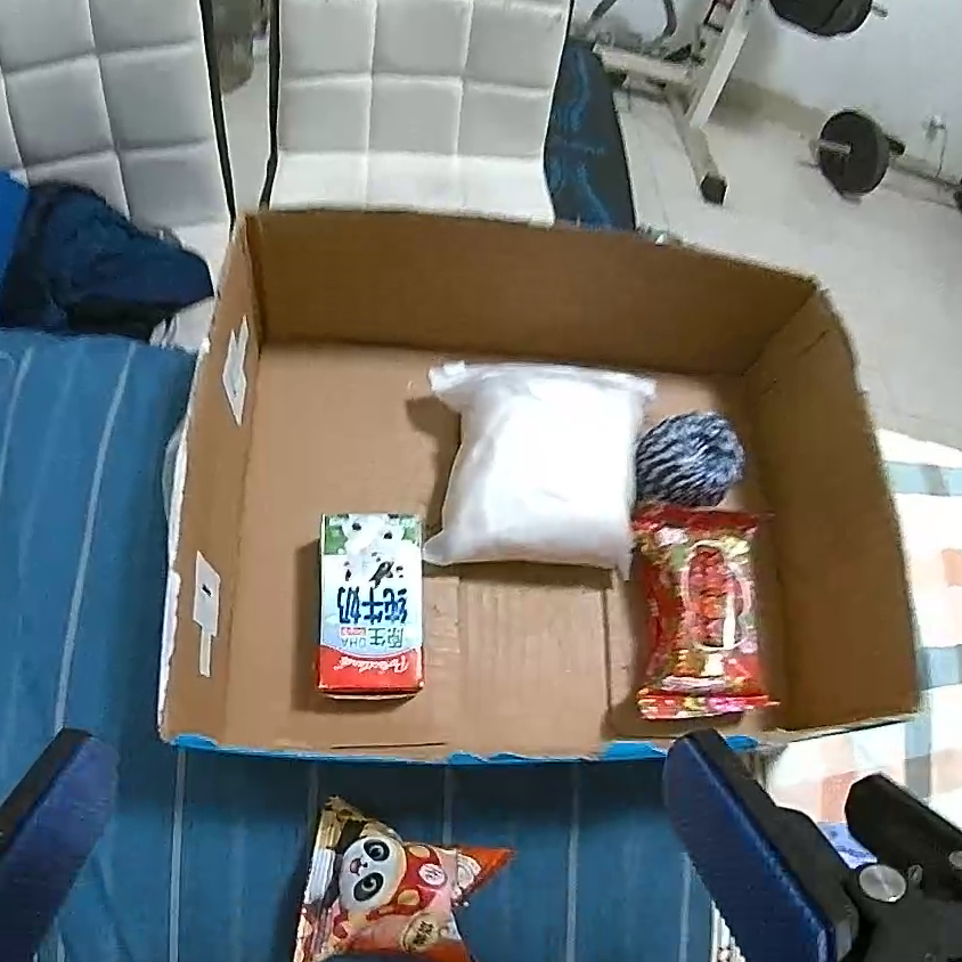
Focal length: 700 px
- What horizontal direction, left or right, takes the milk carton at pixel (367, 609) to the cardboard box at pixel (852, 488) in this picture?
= right
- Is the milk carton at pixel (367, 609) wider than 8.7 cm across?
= nope
